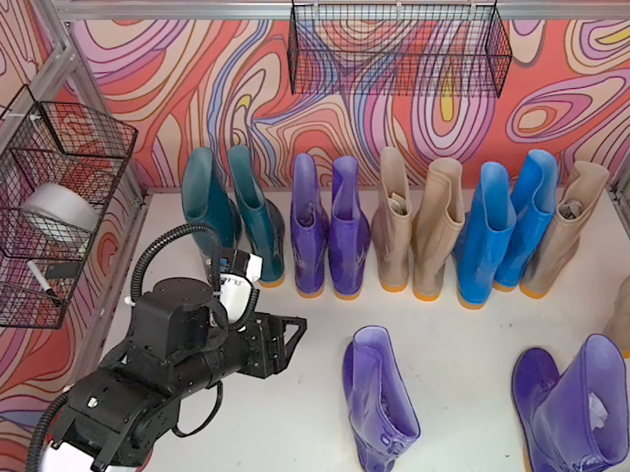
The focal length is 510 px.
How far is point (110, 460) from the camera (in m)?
0.42
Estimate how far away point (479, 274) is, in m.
0.93
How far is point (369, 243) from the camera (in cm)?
111.4
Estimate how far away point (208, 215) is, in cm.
83.0
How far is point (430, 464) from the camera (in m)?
0.82
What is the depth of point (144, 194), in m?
1.24
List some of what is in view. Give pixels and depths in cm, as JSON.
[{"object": "purple boot", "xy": [387, 421], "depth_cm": 60.6}, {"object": "white tape roll in basket", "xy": [54, 201], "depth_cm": 75.6}]
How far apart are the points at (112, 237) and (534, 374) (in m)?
0.95
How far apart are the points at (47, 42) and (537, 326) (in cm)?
106.5
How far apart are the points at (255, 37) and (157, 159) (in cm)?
40.3
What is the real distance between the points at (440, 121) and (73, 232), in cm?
76.4
